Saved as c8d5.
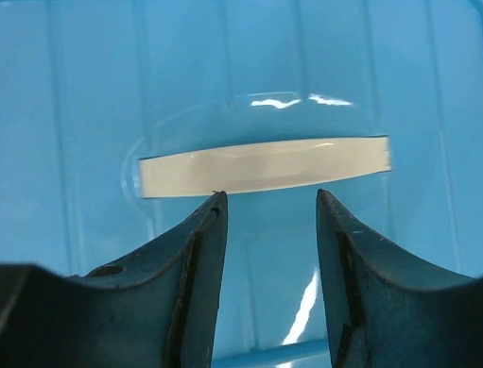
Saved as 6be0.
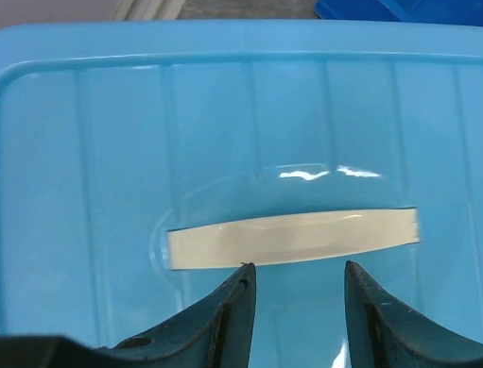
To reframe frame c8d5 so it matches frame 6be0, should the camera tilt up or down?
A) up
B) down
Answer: A) up
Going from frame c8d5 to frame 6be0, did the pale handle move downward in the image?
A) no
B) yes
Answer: B) yes
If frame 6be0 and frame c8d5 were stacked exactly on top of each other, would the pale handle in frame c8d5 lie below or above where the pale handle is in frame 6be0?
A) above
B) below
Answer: A) above
